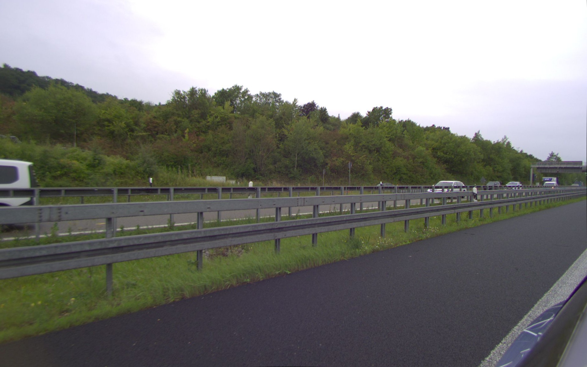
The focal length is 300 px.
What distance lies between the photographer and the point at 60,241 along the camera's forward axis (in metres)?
6.16

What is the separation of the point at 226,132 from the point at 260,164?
847 cm

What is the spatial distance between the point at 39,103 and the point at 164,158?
680 inches

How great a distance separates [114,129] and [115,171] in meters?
29.4

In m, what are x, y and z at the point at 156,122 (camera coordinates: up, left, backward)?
(8.58, 20.71, -47.35)

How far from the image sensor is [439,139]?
75.0 meters

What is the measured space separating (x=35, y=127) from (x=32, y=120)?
4.70 feet

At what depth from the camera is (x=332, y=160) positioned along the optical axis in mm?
50958

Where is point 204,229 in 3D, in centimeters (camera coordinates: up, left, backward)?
(-126, 225, -804)

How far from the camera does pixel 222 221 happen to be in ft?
29.1

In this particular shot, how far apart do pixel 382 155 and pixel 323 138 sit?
41.8 ft

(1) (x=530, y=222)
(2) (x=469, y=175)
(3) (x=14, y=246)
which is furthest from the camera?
(2) (x=469, y=175)

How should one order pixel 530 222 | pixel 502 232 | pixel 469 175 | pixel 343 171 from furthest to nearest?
pixel 469 175 > pixel 343 171 > pixel 530 222 > pixel 502 232

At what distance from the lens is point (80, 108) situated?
4392 cm

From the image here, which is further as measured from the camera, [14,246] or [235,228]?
[235,228]

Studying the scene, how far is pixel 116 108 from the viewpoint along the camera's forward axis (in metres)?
46.9

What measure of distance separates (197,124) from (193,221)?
43019mm

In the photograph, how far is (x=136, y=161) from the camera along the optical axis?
1961 cm

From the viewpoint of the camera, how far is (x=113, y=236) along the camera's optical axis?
685 centimetres

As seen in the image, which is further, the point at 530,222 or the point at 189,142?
the point at 189,142

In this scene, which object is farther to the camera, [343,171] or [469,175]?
[469,175]

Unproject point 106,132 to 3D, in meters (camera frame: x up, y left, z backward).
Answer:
(6.80, 27.34, -45.34)

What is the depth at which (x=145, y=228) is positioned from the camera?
765 cm
